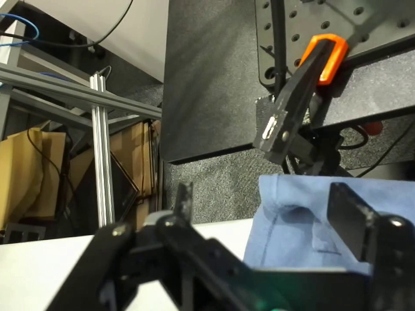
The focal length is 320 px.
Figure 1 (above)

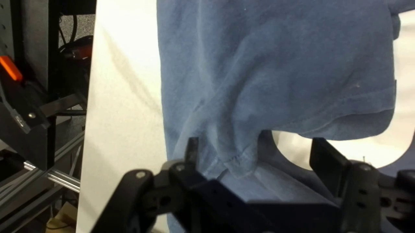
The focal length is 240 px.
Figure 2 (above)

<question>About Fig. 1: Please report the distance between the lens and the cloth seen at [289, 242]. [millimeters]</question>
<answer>It's 257 mm away.</answer>
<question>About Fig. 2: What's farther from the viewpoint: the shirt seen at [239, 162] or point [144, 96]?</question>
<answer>I think point [144, 96].</answer>
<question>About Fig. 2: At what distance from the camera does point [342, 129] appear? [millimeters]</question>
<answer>Its depth is about 181 mm.</answer>
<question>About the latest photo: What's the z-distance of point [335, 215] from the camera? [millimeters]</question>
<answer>Approximately 87 mm.</answer>
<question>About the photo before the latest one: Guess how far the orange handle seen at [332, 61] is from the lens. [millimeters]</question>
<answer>250 mm or so.</answer>
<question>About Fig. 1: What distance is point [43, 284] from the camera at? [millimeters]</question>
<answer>About 464 mm from the camera.</answer>
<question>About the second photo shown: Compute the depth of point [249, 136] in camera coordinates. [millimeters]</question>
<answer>I'd estimate 190 mm.</answer>
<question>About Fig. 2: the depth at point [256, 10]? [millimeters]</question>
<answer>Roughly 165 mm from the viewpoint.</answer>
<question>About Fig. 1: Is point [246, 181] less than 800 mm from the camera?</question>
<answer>no</answer>
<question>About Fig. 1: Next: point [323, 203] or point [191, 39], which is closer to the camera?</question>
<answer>Going with point [323, 203].</answer>
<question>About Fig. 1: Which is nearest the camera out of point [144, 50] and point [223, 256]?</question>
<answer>Point [223, 256] is the nearer one.</answer>
